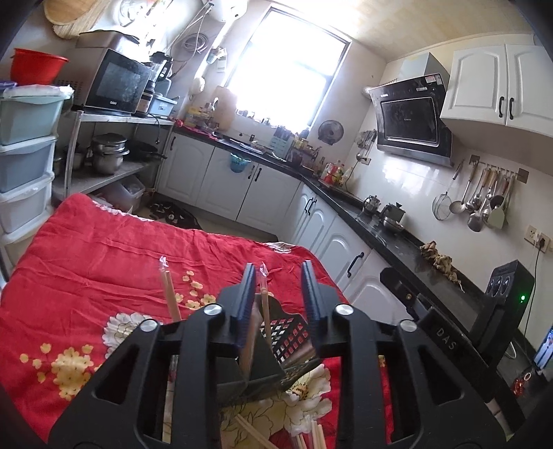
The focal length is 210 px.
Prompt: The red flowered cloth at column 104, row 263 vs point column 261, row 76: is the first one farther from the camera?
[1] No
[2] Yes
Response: 1

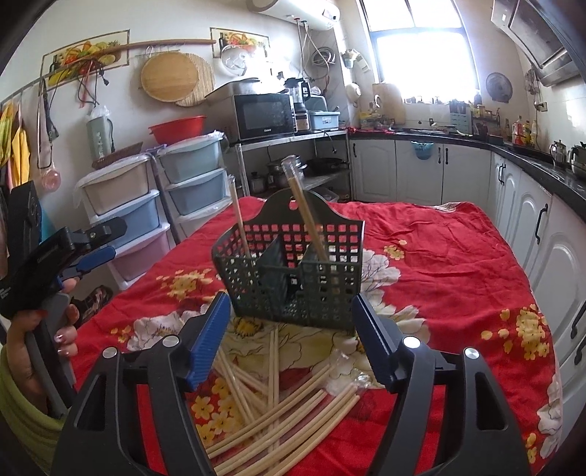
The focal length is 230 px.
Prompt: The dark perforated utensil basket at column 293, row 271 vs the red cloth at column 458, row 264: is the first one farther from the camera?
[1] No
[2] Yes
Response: 1

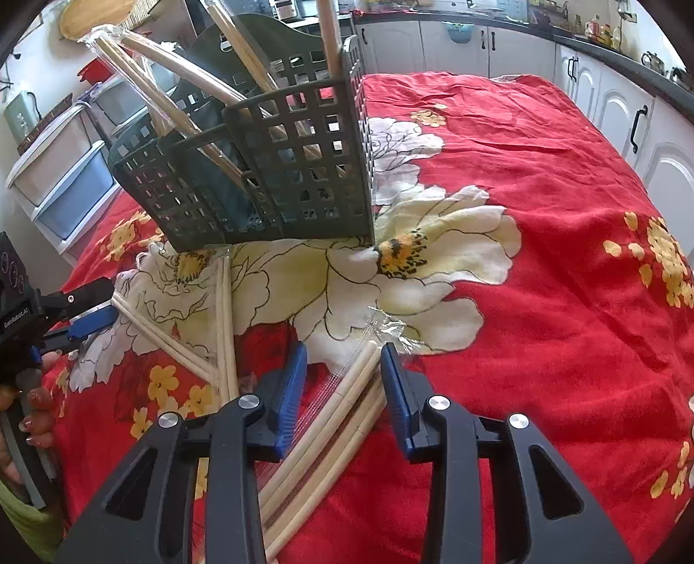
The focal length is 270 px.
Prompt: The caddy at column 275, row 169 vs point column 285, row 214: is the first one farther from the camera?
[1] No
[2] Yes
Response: 1

